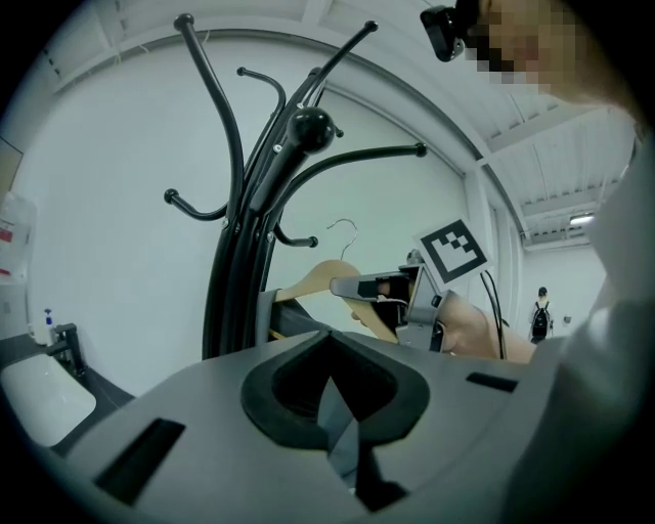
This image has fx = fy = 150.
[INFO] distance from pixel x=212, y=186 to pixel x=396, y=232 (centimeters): 83
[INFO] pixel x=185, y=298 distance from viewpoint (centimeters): 36
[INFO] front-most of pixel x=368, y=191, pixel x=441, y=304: pixel x=441, y=304
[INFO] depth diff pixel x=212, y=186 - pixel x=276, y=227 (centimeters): 21
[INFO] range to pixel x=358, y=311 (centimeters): 21
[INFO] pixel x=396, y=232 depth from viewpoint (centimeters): 78
